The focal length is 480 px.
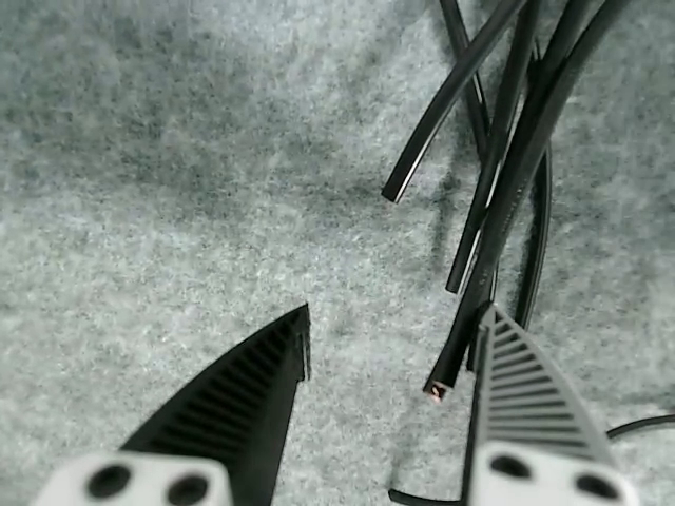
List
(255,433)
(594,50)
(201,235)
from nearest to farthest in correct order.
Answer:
(255,433) → (594,50) → (201,235)

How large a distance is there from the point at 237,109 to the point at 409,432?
0.425 feet

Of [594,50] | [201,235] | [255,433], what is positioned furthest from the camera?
[201,235]

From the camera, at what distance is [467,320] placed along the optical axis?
0.419ft

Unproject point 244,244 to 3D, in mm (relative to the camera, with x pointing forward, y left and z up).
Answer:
(147, 29, 3)

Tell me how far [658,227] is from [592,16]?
0.07 meters

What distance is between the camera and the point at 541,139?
4.88 inches

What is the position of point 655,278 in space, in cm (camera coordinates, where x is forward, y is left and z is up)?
(15.4, -10.2, -0.8)

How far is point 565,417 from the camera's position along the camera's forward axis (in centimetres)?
8.4

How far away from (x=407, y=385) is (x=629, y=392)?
0.262 feet

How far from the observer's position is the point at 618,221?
14.6 centimetres

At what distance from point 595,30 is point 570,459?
102 millimetres

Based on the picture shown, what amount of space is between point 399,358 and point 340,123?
0.08 metres

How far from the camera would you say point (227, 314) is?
0.15m

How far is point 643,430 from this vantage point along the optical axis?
17.9cm

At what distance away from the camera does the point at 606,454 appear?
7.5 centimetres

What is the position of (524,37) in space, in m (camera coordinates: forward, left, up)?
(0.119, -0.047, 0.054)

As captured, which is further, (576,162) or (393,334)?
(393,334)

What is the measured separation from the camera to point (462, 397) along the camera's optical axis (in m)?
0.17

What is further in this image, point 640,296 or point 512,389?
point 640,296

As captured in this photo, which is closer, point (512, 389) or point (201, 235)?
point (512, 389)

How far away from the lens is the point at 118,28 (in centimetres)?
12.5

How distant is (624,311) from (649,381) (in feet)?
0.11
